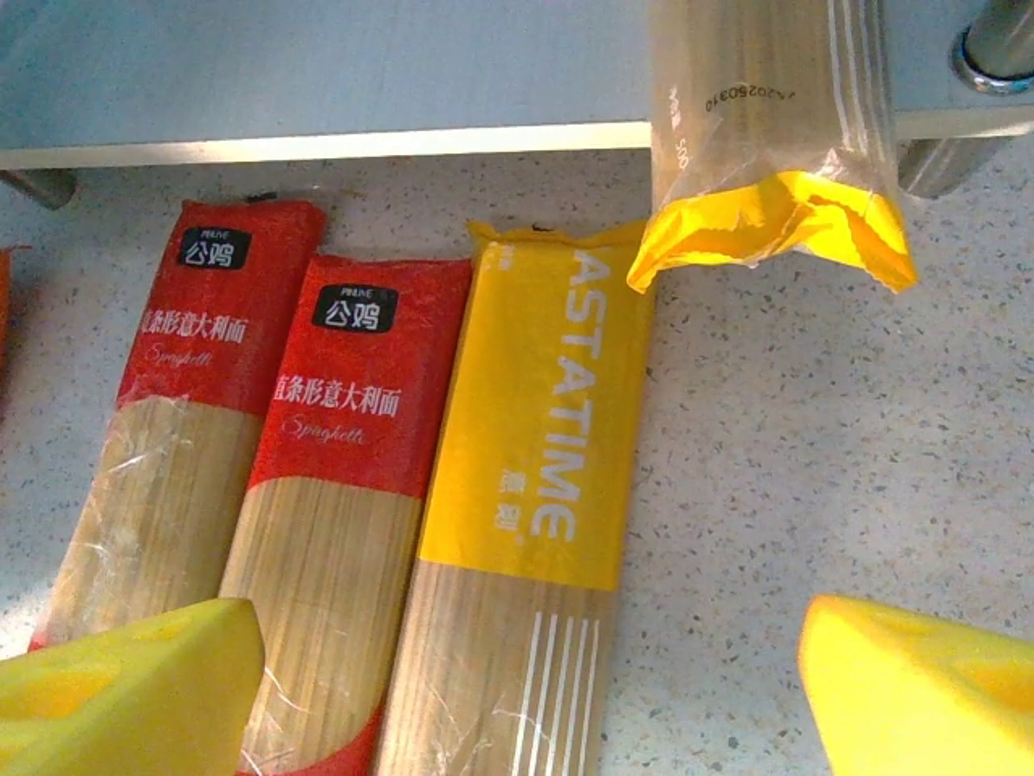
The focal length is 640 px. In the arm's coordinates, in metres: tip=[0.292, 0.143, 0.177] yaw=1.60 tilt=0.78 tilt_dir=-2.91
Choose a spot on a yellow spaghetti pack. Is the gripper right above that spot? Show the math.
Yellow spaghetti pack: at (496, 694)
Going straight down, the gripper lands at: (606, 607)
Offset right in the picture ~ -0.039 m
Offset up in the picture ~ -0.029 m
Picture right, in the arm's axes = (cos(yaw), sin(yaw)) = (cos(1.60), sin(1.60)) = (-0.029, 1.000)
Picture up, in the arm's axes = (-sin(yaw), cos(yaw)) = (-1.000, -0.029)
Move = offset right * picture right + offset up * picture up = -0.039 * (-0.029, 1.000) + (-0.029) * (-1.000, -0.029) = (0.030, -0.038) m
Target = tip + move = (0.292, 0.143) + (0.030, -0.038) = (0.322, 0.105) m
Distance to move = sqrt(0.030**2 + (-0.038)**2) = 0.048 m
Lined up (within 0.02 m)? 0.048 >= 0.02, so no
